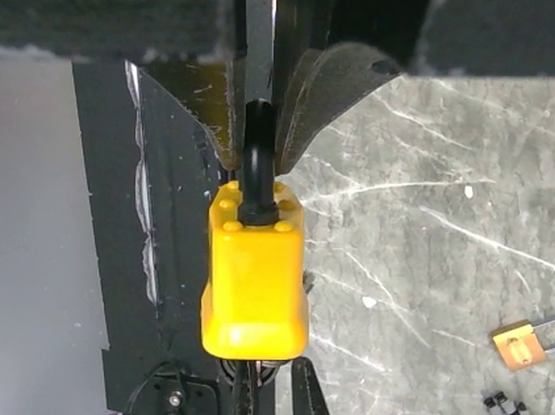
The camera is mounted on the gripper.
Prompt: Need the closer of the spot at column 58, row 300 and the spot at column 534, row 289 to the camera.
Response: The spot at column 534, row 289

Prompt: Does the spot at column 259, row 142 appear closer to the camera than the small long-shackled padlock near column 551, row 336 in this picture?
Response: Yes

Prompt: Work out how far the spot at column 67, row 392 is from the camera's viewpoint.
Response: About 48.0cm

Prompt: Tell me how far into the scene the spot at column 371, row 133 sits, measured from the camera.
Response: About 35.8cm

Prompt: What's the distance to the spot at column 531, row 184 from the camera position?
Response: About 34.5cm

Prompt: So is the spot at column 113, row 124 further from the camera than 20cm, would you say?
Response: Yes

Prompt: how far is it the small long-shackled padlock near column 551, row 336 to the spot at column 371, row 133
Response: About 18.8cm

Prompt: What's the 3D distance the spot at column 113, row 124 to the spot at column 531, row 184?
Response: About 29.8cm

